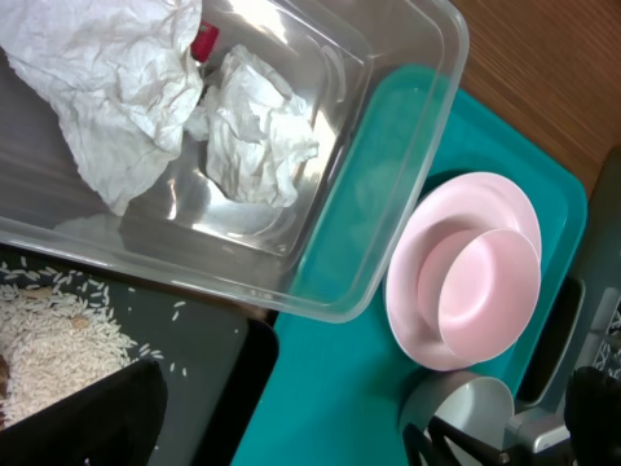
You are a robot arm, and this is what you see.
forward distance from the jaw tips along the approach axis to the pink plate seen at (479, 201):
29.5 centimetres.
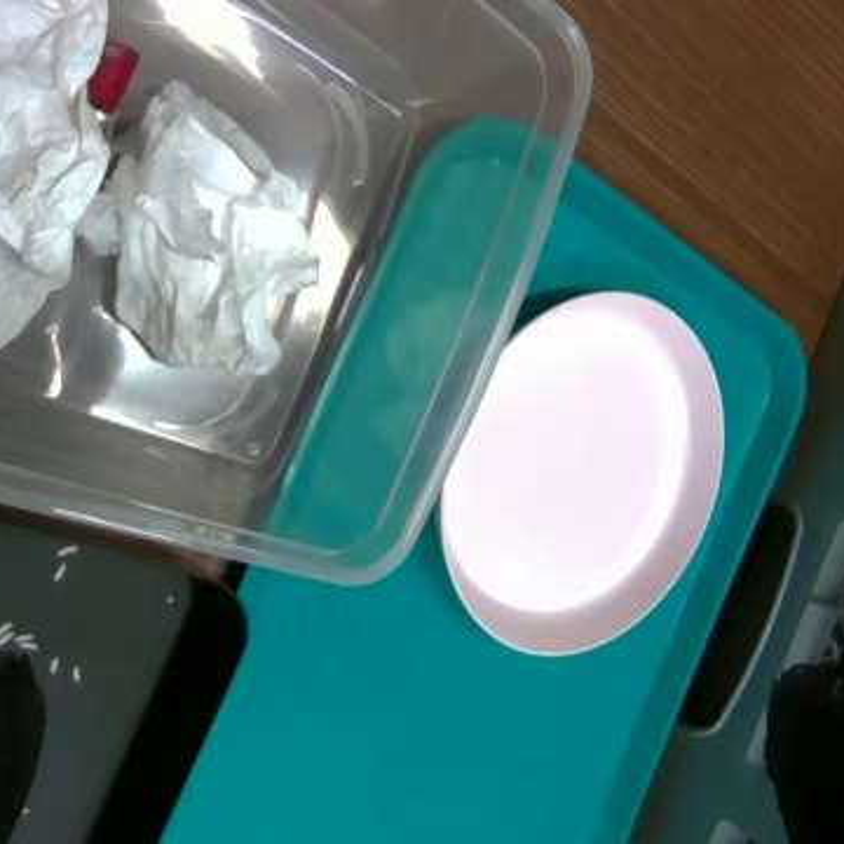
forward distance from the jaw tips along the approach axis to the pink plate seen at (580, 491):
28.1 centimetres.
